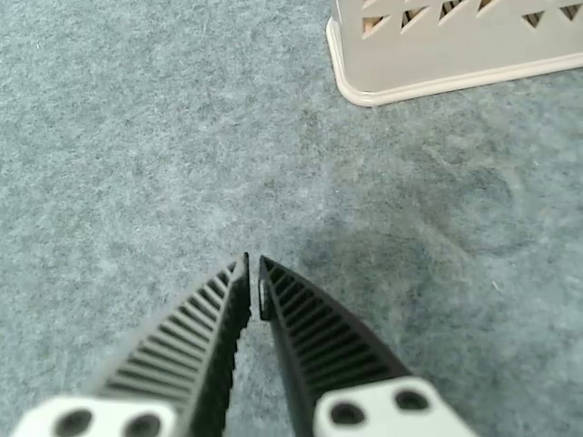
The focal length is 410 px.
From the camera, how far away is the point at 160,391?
0.081 m

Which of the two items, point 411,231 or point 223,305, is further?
point 411,231

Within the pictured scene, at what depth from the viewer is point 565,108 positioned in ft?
0.621

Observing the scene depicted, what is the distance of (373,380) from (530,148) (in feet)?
0.496

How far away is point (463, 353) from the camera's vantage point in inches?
6.18

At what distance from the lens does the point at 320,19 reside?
0.778 ft

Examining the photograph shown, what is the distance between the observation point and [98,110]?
0.779ft

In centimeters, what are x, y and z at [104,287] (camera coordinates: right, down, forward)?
(-8.7, 3.2, 19.4)

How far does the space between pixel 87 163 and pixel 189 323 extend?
0.530 ft

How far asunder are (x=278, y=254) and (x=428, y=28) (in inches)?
4.49

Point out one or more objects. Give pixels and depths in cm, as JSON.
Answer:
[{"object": "basket", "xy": [437, 64], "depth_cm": 18.8}, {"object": "mat", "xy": [138, 119], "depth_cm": 23.0}]

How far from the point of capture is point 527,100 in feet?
0.636

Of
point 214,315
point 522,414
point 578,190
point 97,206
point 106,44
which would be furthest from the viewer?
point 106,44

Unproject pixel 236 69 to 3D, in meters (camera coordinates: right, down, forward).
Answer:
(-0.031, -0.085, 0.233)

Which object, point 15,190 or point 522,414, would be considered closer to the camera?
point 522,414

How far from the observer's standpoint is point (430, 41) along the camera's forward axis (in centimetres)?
17.6

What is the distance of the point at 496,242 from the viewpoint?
0.171m

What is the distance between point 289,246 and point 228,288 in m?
0.074
